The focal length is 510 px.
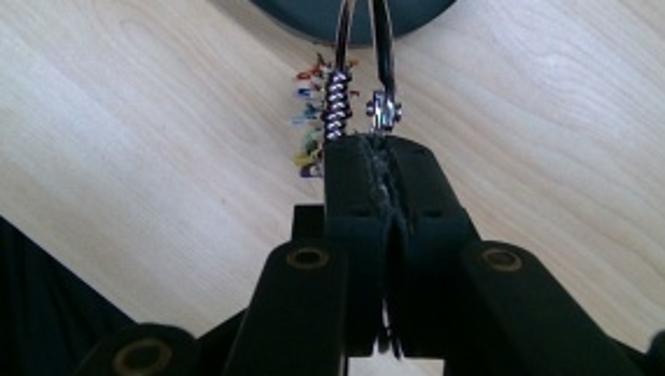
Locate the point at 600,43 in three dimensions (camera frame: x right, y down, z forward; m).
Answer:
(0.159, -0.086, 0.294)

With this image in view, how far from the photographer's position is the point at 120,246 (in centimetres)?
31.2

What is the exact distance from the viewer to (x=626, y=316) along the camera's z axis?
1.059 feet

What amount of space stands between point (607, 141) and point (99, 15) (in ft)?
1.019

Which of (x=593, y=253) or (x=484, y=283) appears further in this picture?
(x=593, y=253)

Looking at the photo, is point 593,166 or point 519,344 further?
point 593,166

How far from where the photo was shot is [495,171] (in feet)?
1.004

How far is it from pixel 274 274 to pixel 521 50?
269mm

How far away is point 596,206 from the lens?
0.310m

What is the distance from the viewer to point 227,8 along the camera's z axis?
0.947 ft

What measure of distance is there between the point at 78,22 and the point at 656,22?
0.340 meters

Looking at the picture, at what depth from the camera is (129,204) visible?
0.308 metres

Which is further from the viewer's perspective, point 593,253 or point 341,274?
point 593,253

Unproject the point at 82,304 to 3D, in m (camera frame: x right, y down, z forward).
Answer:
(-0.170, 0.079, 0.349)

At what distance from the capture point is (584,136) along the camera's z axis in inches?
11.93

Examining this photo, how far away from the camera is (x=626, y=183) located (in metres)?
0.308

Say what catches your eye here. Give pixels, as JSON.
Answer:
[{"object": "charms", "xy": [311, 120]}, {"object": "ring", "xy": [367, 10]}]

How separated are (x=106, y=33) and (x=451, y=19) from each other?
0.202 m
